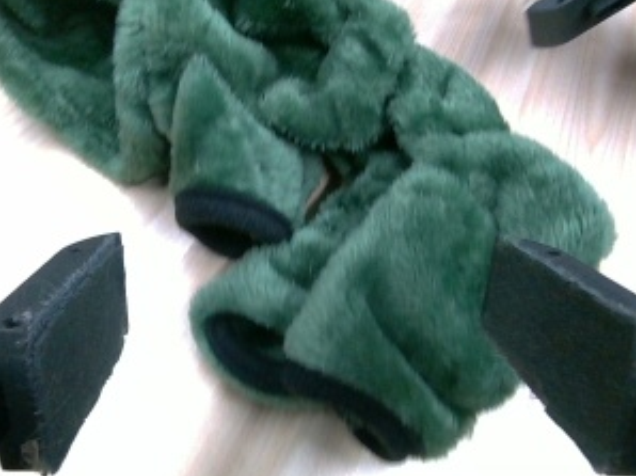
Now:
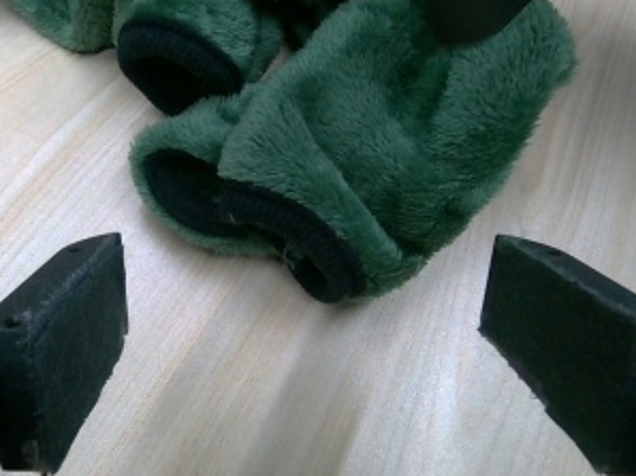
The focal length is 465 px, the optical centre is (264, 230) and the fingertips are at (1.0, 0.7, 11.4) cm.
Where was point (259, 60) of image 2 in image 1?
[304, 200]
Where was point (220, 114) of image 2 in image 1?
[274, 267]
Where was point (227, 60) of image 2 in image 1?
[280, 216]
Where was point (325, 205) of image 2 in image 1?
[391, 394]
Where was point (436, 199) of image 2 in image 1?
[491, 378]
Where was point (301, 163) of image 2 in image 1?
[368, 352]
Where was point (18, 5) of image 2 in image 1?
[68, 139]
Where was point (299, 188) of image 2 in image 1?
[367, 378]
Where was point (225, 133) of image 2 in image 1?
[285, 302]
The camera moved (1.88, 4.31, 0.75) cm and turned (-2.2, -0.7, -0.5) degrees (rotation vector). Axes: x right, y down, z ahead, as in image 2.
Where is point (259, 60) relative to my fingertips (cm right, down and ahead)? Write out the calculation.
In image 1: (304, 200)
Lens distortion: small
With the camera's turn undone = (304, 200) rotated by (2.2, 0.7, 0.5) degrees = (310, 182)
Shift in y = 182 - 60 = 122 px
Pixels from centre = 182 - 230 = -48 px
Depth = (focal length * move down - pixels from centre * move ahead) / shift = (465 * 4.31 - (-48) * 0.75) / 122 = (2004.15 - (-36)) / 122 = 2040.15 / 122 = 16.7 cm
Right of the camera = (x - centre x) * depth / focal length = (259 - 264) * 16.7 / 465 = -0.2 cm
Down from the camera = (y - centre y) * depth / focal length = (60 - 230) * 16.7 / 465 = -6.1 cm
From the fingertips = (right, down, depth) - fingertips = (-0.2, -6.1, 16.7) - (1.0, 0.7, 11.4) = (-1.2, -6.8, 5.3) cm
Would closing now pinch that exact spot? no
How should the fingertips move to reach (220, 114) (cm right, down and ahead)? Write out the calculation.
In image 1: (274, 267)
Lens distortion: small
With the camera's turn undone = (274, 267) rotated by (2.2, 0.7, 0.5) degrees = (279, 249)
Shift in y = 249 - 114 = 135 px
Pixels from centre = 249 - 230 = 19 px
Depth = (focal length * move down - pixels from centre * move ahead) / shift = (465 * 4.31 - 19 * 0.75) / 135 = (2004.15 - 14.25) / 135 = 1989.9 / 135 = 14.7 cm
Right of the camera = (x - centre x) * depth / focal length = (220 - 264) * 14.7 / 465 = -1.4 cm
Down from the camera = (y - centre y) * depth / focal length = (114 - 230) * 14.7 / 465 = -3.7 cm
From the fingertips = (right, down, depth) - fingertips = (-1.4, -3.7, 14.7) - (1.0, 0.7, 11.4) = (-2.4, -4.4, 3.3) cm
Would closing now pinch that exact spot? no
